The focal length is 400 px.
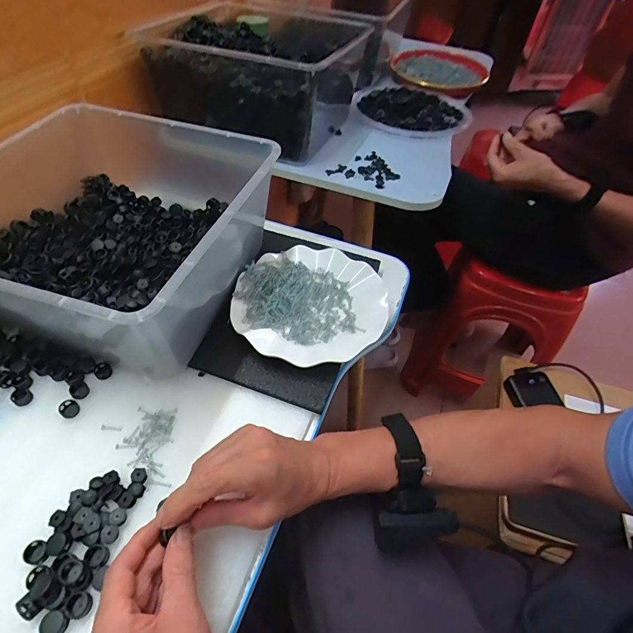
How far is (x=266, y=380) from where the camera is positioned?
1.413 ft

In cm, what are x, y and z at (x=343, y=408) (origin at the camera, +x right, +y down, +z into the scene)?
(8.0, 27.7, 119.4)

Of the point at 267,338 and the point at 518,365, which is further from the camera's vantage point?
the point at 518,365

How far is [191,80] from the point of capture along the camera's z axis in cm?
58.3

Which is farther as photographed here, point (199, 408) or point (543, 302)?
point (543, 302)

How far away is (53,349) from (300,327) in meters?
0.272

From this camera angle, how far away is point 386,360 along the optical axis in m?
1.270

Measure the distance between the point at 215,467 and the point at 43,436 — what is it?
213 millimetres

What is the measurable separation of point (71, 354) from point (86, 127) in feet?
1.080

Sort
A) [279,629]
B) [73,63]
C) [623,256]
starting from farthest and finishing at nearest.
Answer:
[623,256] → [73,63] → [279,629]

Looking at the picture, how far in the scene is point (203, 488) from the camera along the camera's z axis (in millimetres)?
277

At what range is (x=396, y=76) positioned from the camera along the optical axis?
3.141ft

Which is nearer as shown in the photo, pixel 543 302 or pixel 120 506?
pixel 120 506

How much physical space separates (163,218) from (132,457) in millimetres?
343

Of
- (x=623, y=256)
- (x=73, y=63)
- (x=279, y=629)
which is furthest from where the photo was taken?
(x=623, y=256)

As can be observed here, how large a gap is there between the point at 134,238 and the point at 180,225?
6.4 centimetres

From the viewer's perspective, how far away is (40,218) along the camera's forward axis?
0.491 m

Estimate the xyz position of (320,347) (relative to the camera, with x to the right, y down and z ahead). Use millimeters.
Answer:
(4, 35, 452)

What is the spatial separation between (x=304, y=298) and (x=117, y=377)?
0.750ft

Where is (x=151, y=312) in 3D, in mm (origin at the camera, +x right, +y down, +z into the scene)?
(-127, -3, 304)

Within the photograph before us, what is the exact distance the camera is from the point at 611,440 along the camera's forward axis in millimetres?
321

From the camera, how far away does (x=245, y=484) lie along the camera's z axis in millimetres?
284

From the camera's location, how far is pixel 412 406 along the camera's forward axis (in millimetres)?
1281
